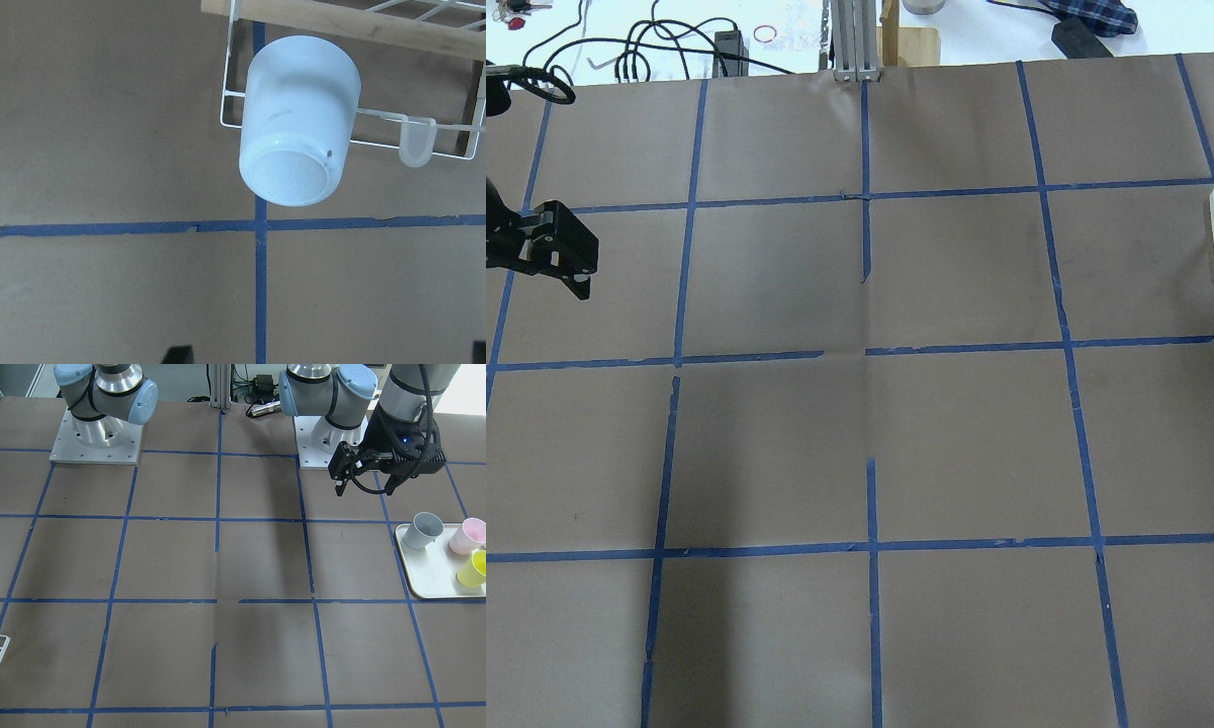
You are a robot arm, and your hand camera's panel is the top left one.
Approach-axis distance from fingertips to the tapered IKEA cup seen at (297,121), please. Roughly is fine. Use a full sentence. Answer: Moving straight along its axis, the tool tip reaches the level of the tapered IKEA cup seen at (297,121) after 0.09 metres.
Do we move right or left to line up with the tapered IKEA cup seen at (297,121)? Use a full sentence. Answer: Relative to the end effector, the tapered IKEA cup seen at (297,121) falls on the left.
